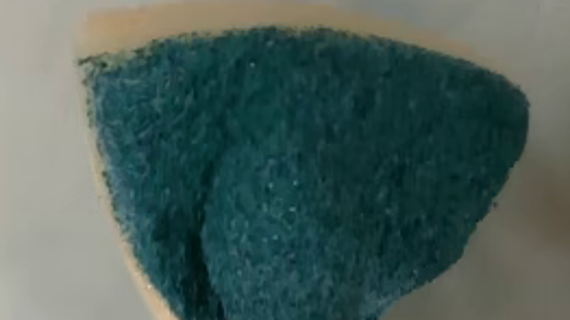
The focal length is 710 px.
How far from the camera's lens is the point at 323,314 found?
96 millimetres

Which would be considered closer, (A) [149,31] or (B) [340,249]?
(B) [340,249]

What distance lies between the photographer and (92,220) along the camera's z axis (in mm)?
140

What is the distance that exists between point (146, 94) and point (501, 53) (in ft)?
0.23

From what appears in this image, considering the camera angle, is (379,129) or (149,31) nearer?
(379,129)

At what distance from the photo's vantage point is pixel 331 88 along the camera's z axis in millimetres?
101

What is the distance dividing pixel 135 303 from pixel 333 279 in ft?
0.19

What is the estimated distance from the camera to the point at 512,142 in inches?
4.43

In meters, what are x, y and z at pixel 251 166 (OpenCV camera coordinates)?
(-0.005, 0.001, 0.100)

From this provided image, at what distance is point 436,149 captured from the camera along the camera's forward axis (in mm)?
106

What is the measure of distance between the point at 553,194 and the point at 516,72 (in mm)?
25

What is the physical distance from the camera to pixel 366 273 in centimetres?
10.2

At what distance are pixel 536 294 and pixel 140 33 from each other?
3.67 inches

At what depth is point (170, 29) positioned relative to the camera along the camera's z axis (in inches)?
5.15

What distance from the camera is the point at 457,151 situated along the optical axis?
0.352 feet

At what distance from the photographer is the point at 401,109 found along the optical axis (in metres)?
0.10

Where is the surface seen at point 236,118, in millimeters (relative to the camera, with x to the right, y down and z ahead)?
(-7, -6, 101)

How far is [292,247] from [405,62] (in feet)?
0.10

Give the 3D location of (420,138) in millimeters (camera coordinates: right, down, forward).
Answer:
(20, -3, 105)
